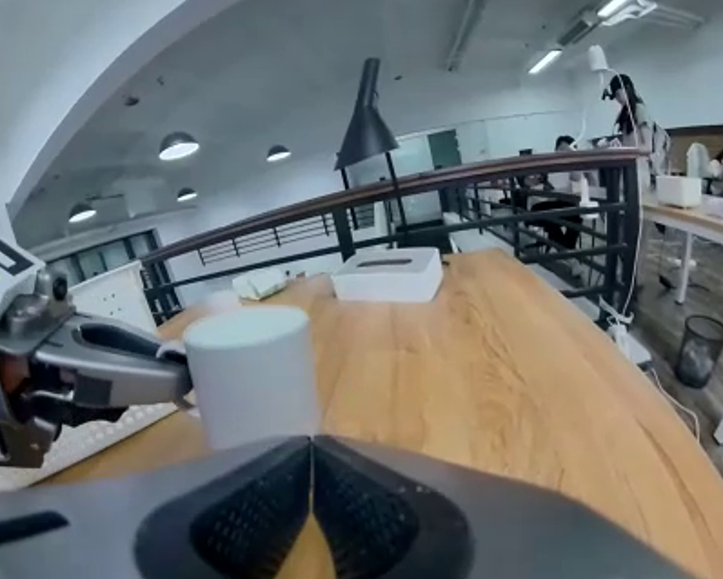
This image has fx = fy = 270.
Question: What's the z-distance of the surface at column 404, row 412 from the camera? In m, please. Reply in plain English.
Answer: The photo places the surface at column 404, row 412 at a depth of 0.273m.

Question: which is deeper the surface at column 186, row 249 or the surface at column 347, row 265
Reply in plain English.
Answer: Seen from the camera, of the surface at column 186, row 249 and the surface at column 347, row 265 the further one is the surface at column 186, row 249.

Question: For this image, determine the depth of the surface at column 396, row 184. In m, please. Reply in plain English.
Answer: From the viewpoint of this photo, the surface at column 396, row 184 is 0.631m away.

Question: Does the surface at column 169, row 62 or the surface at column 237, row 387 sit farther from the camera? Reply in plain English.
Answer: Between the surface at column 237, row 387 and the surface at column 169, row 62, the one that lies farther from the camera is the surface at column 169, row 62.

